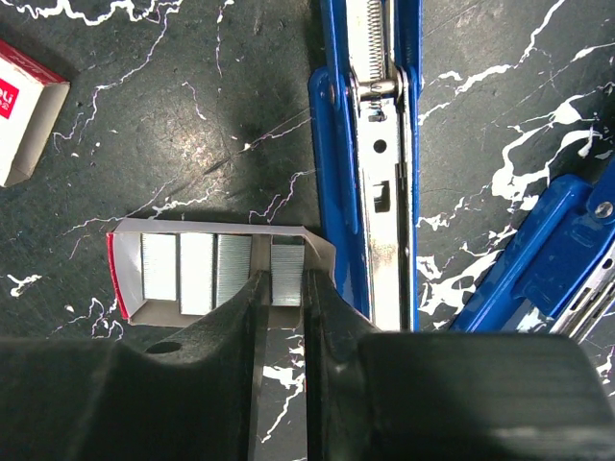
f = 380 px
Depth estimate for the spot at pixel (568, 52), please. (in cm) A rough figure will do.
12 centimetres.
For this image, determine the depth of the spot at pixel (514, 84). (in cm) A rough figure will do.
The depth is 13 centimetres.
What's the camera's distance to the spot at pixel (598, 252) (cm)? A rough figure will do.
Looks like 12 centimetres.
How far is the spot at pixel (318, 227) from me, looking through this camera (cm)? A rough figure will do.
15 centimetres, roughly.
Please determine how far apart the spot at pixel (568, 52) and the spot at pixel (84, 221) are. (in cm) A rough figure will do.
18 centimetres
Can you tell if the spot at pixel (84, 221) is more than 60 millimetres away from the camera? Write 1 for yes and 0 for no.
1
